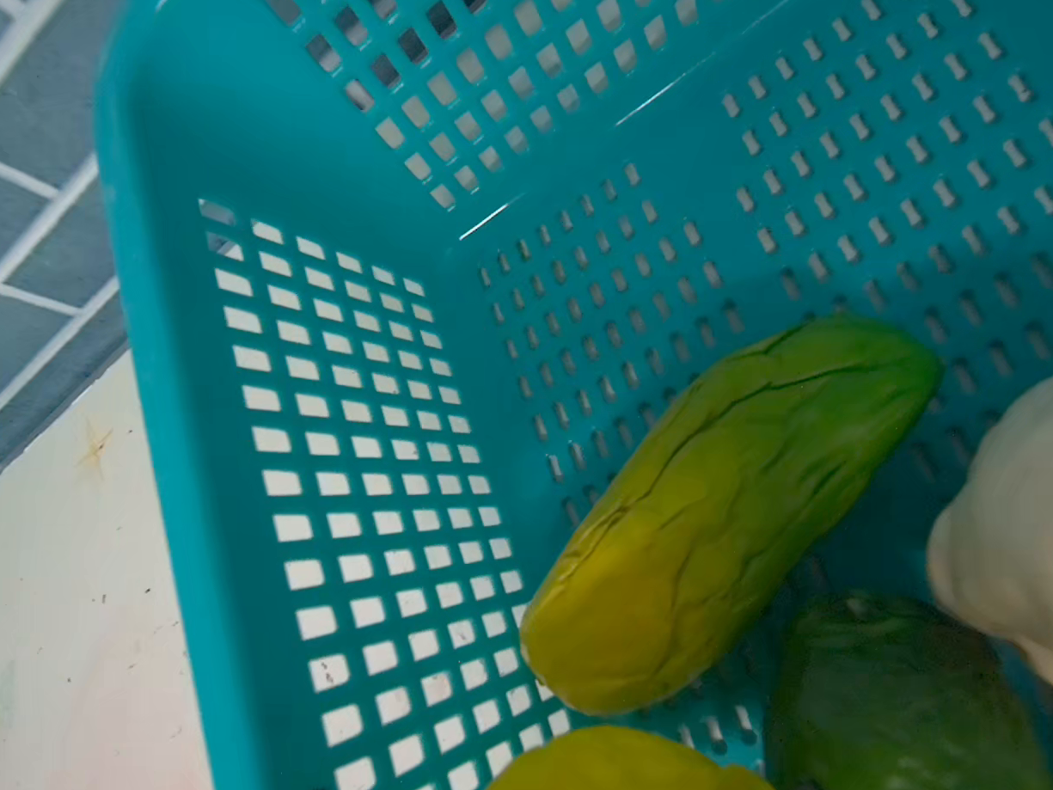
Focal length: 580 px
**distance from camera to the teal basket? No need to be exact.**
21 centimetres

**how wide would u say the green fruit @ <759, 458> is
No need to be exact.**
4 centimetres

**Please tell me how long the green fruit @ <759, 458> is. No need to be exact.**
11 centimetres

